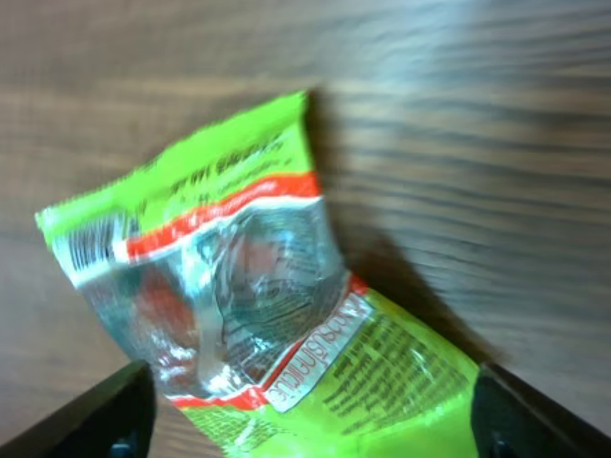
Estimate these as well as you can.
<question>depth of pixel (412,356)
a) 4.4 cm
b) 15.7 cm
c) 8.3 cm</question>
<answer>b</answer>
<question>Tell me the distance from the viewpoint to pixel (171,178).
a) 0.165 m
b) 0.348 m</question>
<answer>a</answer>
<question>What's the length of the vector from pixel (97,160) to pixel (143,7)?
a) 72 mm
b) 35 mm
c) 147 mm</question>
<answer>a</answer>
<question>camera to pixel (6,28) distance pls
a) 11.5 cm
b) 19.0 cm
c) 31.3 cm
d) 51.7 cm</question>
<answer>b</answer>
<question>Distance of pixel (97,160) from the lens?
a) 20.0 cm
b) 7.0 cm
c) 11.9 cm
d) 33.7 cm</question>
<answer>a</answer>
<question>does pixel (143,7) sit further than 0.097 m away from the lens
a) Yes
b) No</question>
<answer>a</answer>
